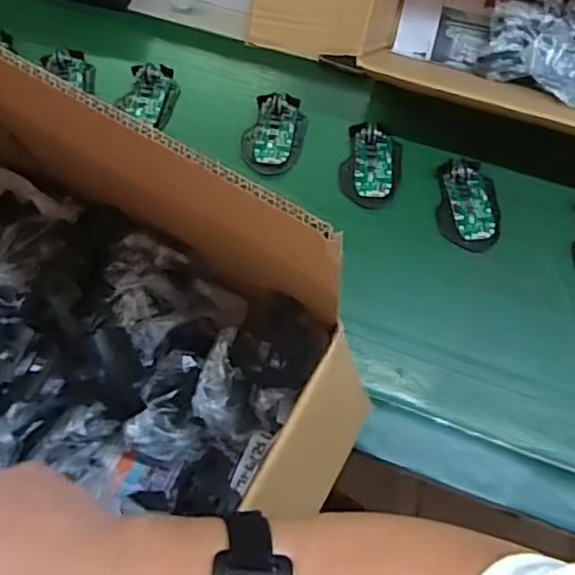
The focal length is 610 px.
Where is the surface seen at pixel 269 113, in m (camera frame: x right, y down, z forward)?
(-0.023, -0.227, 0.762)

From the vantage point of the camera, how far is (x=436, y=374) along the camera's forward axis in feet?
2.169

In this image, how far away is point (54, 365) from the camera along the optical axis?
0.473 metres

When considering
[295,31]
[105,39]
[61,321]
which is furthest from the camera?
[105,39]

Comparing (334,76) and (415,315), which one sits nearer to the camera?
(415,315)

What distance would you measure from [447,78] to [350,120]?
0.434 feet

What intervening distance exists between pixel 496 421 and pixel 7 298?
47.0 cm

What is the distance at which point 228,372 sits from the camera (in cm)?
46.8

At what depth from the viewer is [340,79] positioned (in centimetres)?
78.8

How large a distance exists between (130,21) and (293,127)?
1.145 feet

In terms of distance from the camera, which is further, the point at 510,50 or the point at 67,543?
the point at 510,50

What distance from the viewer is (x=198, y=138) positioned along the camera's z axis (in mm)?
761

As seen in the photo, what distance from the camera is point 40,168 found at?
1.702 feet

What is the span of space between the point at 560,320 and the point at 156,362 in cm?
42.9

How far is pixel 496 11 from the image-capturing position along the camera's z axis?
684 millimetres

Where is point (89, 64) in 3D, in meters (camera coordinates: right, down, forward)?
(-0.270, -0.308, 0.813)

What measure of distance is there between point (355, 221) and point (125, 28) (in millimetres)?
493

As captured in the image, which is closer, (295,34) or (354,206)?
(295,34)

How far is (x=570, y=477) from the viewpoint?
628 mm

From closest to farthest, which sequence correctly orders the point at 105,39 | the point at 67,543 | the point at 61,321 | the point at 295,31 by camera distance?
the point at 67,543 → the point at 61,321 → the point at 295,31 → the point at 105,39

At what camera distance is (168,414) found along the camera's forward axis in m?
0.487

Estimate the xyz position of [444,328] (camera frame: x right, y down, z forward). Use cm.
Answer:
(17.0, 3.8, 67.1)

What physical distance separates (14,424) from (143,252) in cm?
14.0
